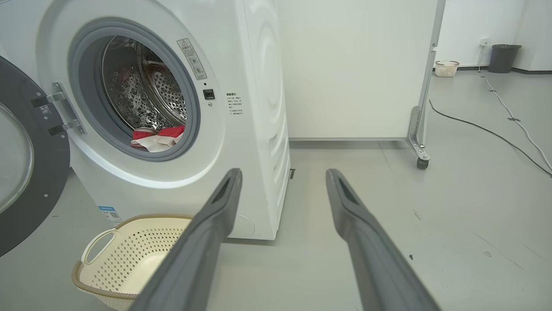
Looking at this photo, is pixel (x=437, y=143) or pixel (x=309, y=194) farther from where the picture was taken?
Pixel (x=437, y=143)
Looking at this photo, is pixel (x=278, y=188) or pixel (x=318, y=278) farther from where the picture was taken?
Pixel (x=278, y=188)
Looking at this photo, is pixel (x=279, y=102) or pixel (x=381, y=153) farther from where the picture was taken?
Pixel (x=381, y=153)
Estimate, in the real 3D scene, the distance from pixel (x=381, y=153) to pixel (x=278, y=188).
0.661 metres
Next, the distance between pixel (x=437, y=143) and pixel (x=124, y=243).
1.412 metres
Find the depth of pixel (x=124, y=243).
0.590 metres
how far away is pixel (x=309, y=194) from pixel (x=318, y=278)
0.355 metres
